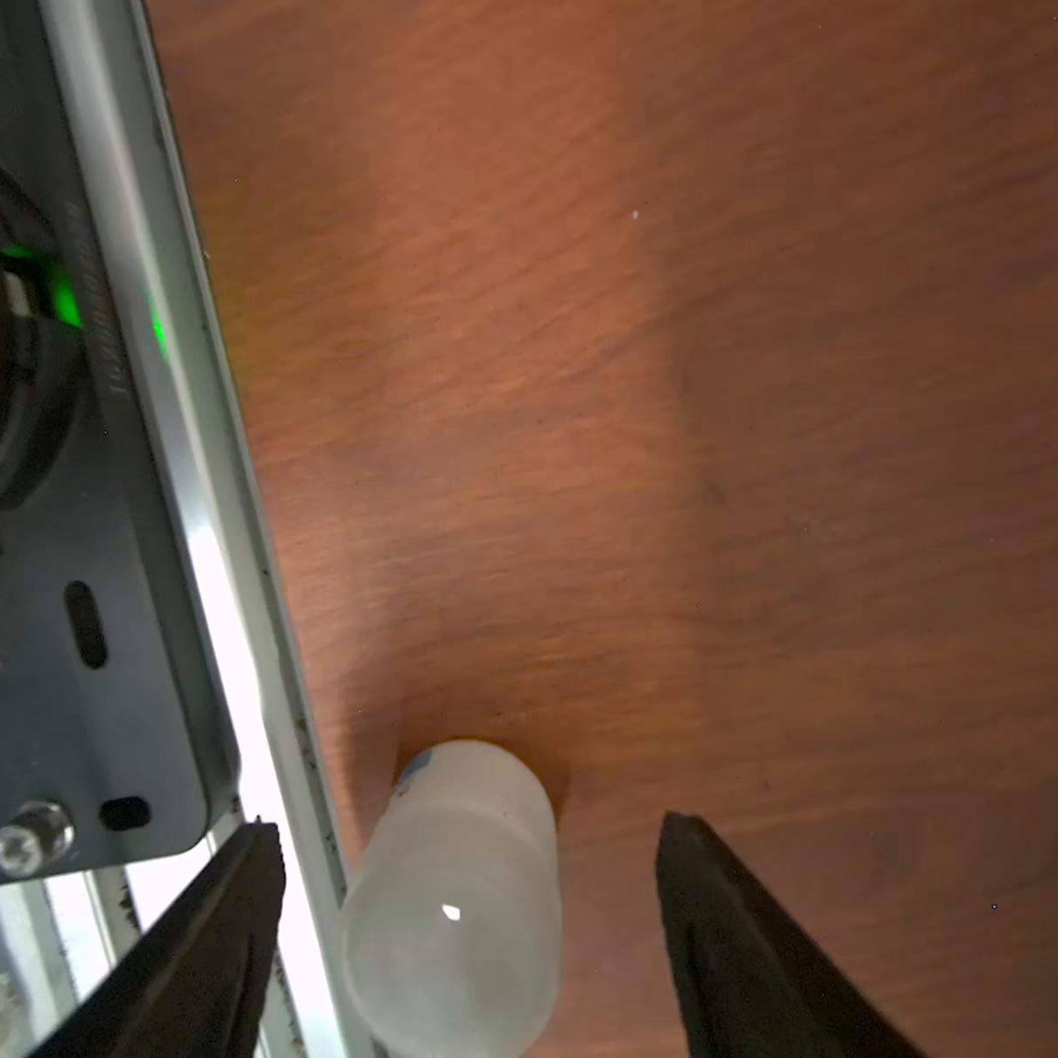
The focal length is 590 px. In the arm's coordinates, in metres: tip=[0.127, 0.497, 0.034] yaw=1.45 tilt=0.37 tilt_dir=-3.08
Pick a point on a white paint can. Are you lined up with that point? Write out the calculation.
White paint can: pixel (454, 903)
Where the gripper would land: (485, 861)
Error right in the image ≈ -0.003 m
Error up in the image ≈ 0.000 m
Image right, in the arm's axes = (cos(yaw), sin(yaw)) = (cos(1.45), sin(1.45)) = (0.121, 0.993)
Image up, in the arm's axes = (-sin(yaw), cos(yaw)) = (-0.993, 0.121)
Move = error right * image right + error up * image up = -0.003 * (0.121, 0.993) + 0.000 * (-0.993, 0.121) = (0.000, -0.003) m
Goal = tip + move = (0.127, 0.497) + (0.000, -0.003) = (0.127, 0.494) m
Length of the move = sqrt(0.000^2 + (-0.003)^2) = 0.003 m
Lined up (within 0.02 m)? 0.003 < 0.02, so yes
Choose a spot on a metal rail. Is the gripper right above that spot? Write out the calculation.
Metal rail: pixel (217, 586)
Where the gripper would land: (485, 861)
Error right in the image ≈ -0.053 m
Error up in the image ≈ 0.036 m
Image right, in the arm's axes = (cos(yaw), sin(yaw)) = (cos(1.45), sin(1.45)) = (0.121, 0.993)
Image up, in the arm's axes = (-sin(yaw), cos(yaw)) = (-0.993, 0.121)
Move = error right * image right + error up * image up = -0.053 * (0.121, 0.993) + 0.036 * (-0.993, 0.121) = (-0.042, -0.048) m
Goal = tip + move = (0.127, 0.497) + (-0.042, -0.048) = (0.085, 0.449) m
Length of the move = sqrt((-0.042)^2 + (-0.048)^2) = 0.064 m
Lined up (within 0.02 m)? 0.064 >= 0.02, so no
